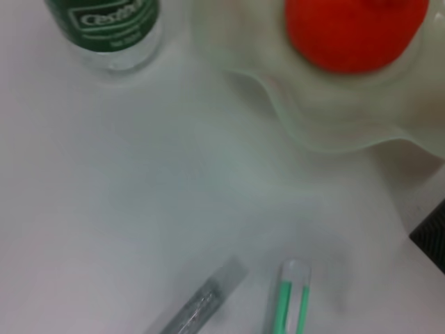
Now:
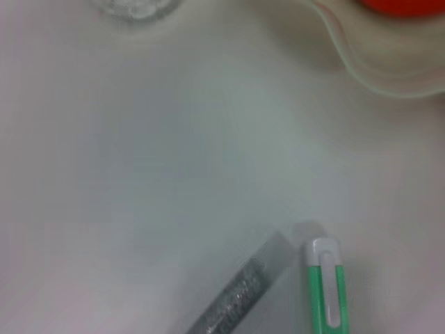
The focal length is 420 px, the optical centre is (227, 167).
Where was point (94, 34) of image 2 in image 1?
[81, 82]
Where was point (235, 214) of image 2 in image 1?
[197, 240]
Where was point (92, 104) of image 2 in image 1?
[77, 143]
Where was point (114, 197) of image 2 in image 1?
[94, 225]
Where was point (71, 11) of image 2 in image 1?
[60, 61]
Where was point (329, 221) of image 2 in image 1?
[275, 247]
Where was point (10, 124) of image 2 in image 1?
[5, 160]
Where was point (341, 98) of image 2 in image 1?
[289, 142]
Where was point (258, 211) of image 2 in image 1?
[216, 238]
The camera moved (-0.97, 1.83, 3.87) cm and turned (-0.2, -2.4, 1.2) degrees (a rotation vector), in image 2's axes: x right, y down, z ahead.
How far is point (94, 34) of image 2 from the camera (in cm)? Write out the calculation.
In image 1: (81, 82)
Lens distortion: small
With the camera's turn undone = (81, 82) rotated by (0.2, 2.4, -1.2) degrees = (99, 84)
Disparity in y = 84 - 34 = 50 px
Pixels from centre = 84 - 167 = -83 px
Depth = (focal length * move down - pixels from centre * move ahead) / disparity = (420 * 1.83 - (-83) * 3.87) / 50 = (768.6 - (-321.21)) / 50 = 1089.81 / 50 = 21.8 cm
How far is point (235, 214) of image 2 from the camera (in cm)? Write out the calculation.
In image 1: (197, 240)
Lens distortion: small
With the camera's turn undone = (197, 240) rotated by (0.2, 2.4, -1.2) degrees = (216, 239)
Disparity in y = 239 - 214 = 25 px
Pixels from centre = 239 - 167 = 72 px
Depth = (focal length * move down - pixels from centre * move ahead) / disparity = (420 * 1.83 - 72 * 3.87) / 25 = (768.6 - 278.64) / 25 = 489.96 / 25 = 19.6 cm
